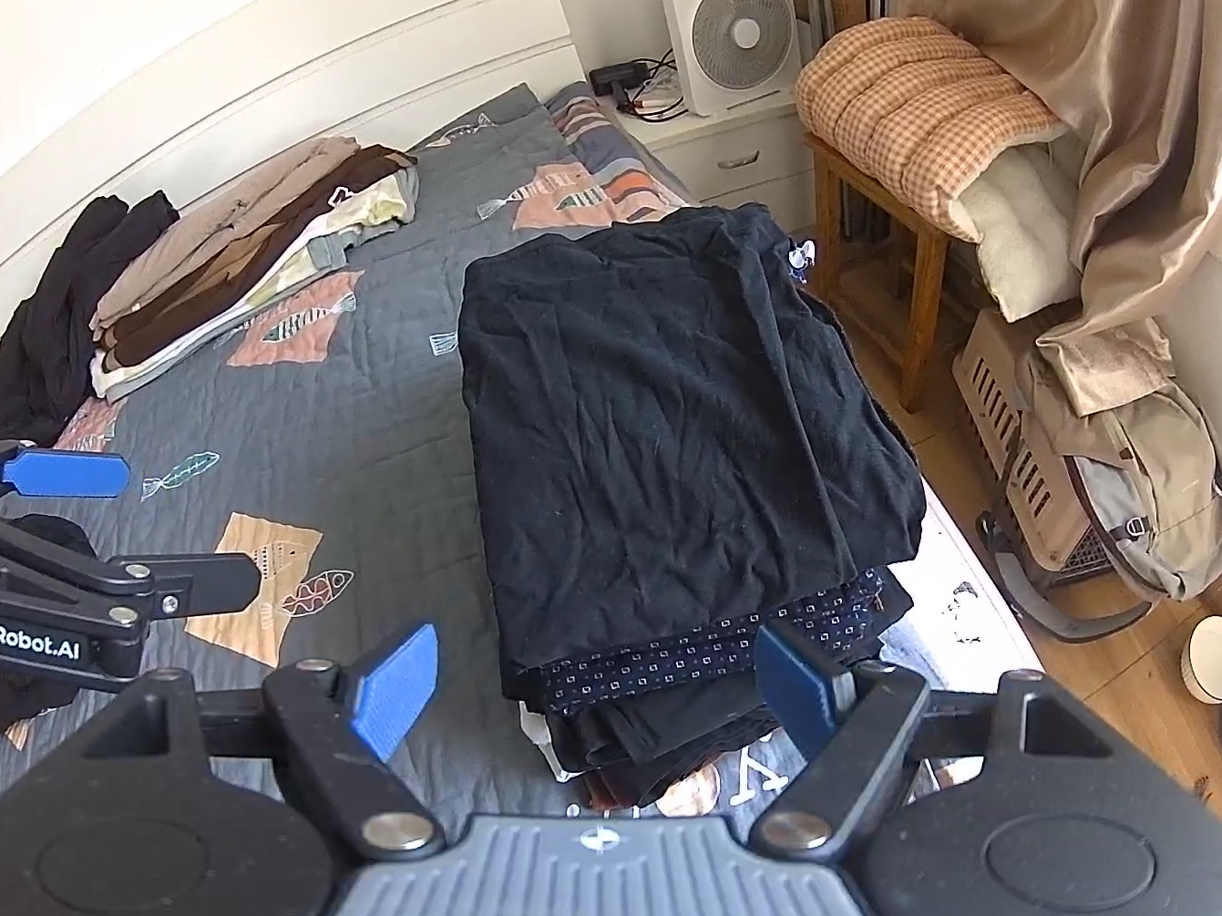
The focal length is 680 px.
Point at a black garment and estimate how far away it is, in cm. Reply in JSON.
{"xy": [686, 453], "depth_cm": 42.5}
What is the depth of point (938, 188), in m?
0.840
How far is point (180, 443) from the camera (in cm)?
103.0
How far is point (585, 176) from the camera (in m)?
1.220
